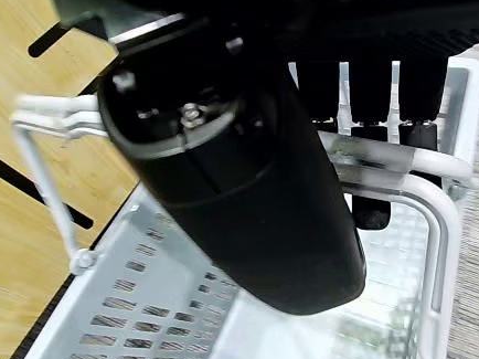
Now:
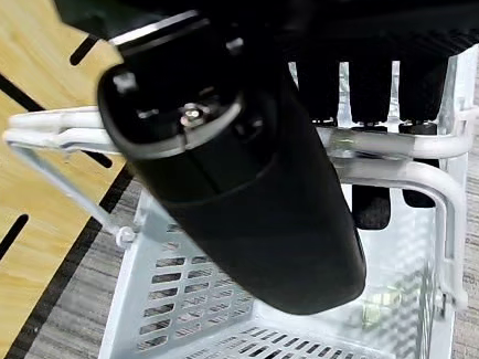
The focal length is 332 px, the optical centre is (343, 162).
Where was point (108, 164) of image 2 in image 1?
[89, 224]
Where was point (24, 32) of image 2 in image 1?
[4, 96]
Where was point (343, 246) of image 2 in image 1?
on the gripper
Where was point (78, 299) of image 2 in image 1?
out of view
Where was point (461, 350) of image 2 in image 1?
out of view
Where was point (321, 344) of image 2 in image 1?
out of view
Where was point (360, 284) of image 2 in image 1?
on the gripper
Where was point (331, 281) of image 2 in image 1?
on the gripper
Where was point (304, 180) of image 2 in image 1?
on the gripper
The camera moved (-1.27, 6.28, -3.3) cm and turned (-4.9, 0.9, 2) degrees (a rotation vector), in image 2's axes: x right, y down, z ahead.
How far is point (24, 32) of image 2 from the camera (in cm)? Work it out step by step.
In image 1: (4, 96)
Lens distortion: small
Corrected for the turn = (4, 96) rotated by (4.9, -0.9, -2) degrees = (-16, 77)
Shift in y = 77 - 32 = 45 px
Pixels from centre = 77 - 162 = -85 px
Depth = (focal length * move down - pixels from centre * move ahead) / shift = (332 * 6.28 - (-85) * (-3.3)) / 45 = (2084.96 - 280.5) / 45 = 1804.46 / 45 = 40.1 cm
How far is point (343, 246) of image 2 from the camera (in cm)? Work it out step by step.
In image 1: it moves with the camera, so can't triangulate
Depth: about 7.4 cm
